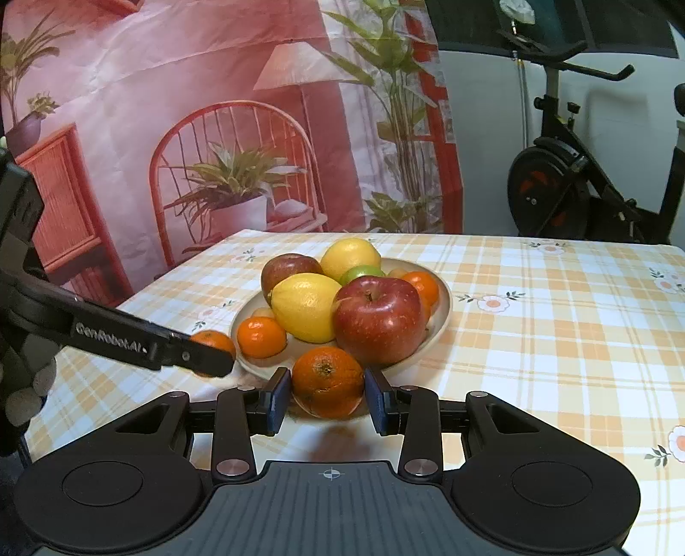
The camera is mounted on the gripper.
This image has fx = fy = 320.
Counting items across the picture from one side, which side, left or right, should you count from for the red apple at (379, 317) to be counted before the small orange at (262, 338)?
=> right
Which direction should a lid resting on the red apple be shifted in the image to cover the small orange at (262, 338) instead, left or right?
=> left
